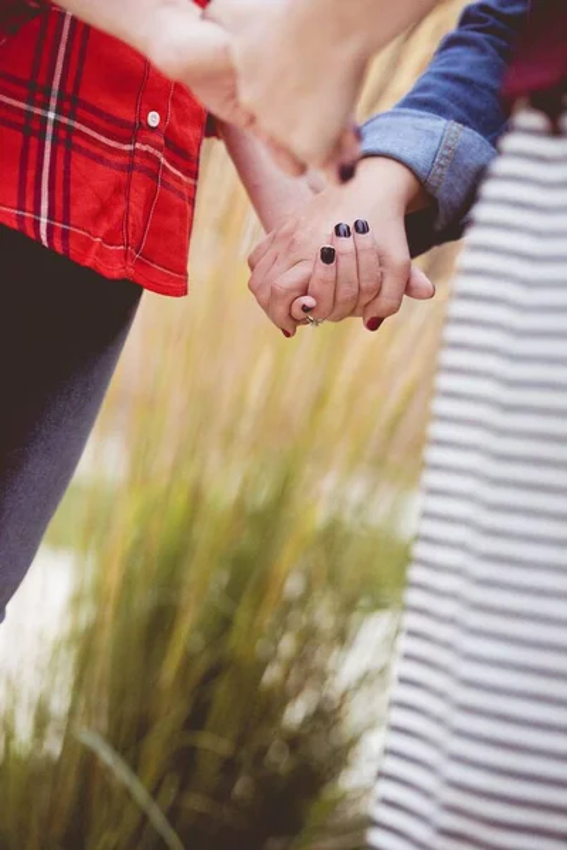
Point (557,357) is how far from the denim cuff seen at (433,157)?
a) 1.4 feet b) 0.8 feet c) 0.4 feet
a) 1.4 feet
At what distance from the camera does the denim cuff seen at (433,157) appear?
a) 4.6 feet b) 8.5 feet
a) 4.6 feet
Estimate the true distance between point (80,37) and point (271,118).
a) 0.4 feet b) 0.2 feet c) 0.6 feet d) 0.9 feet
d) 0.9 feet
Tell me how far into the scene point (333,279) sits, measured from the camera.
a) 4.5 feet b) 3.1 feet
a) 4.5 feet
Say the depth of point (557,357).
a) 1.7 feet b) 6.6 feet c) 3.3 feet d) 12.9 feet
c) 3.3 feet
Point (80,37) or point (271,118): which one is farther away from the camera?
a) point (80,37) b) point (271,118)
a) point (80,37)
